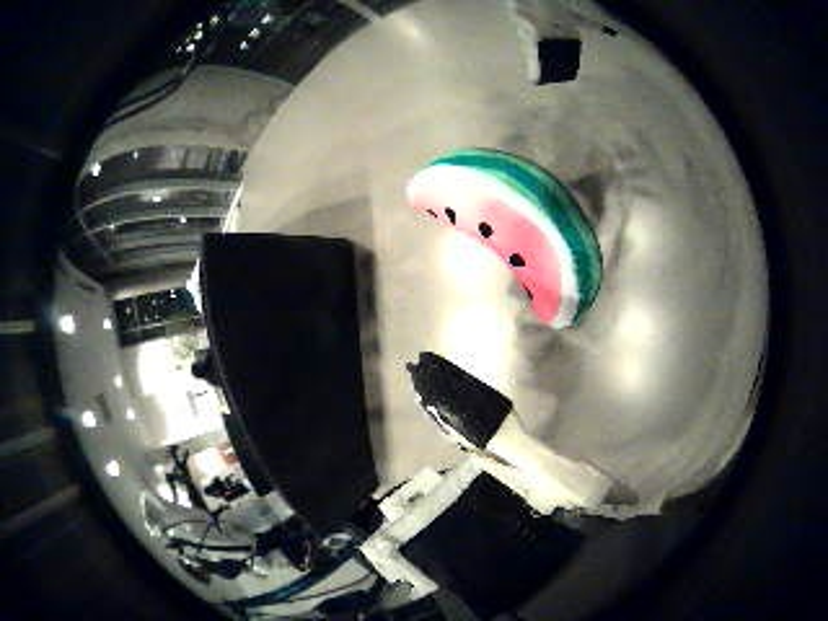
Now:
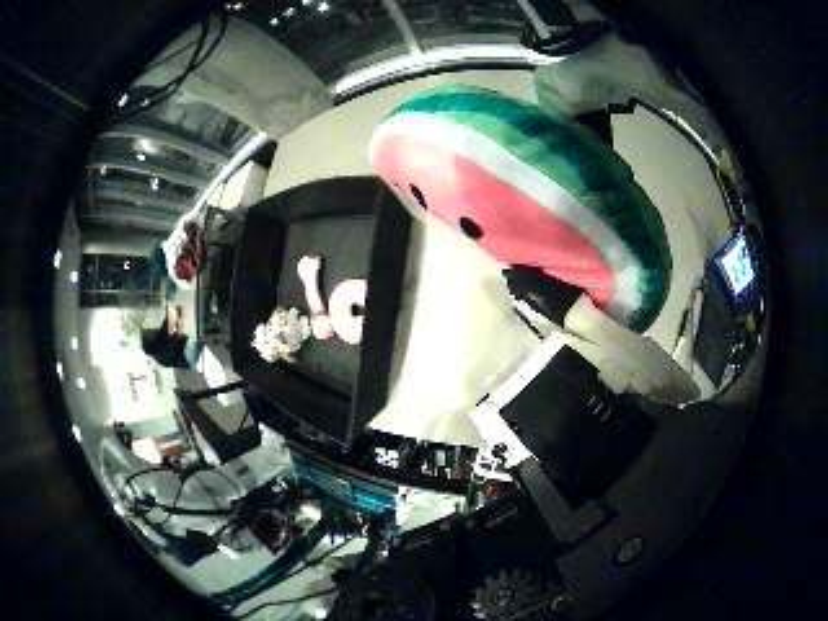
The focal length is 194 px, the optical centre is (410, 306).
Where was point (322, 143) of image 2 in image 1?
[270, 157]
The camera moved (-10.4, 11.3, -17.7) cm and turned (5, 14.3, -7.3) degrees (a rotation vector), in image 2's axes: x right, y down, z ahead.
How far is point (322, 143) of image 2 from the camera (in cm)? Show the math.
Same point in image 1: (270, 157)
Lens distortion: too large to triangulate
Depth ~ 45.3 cm
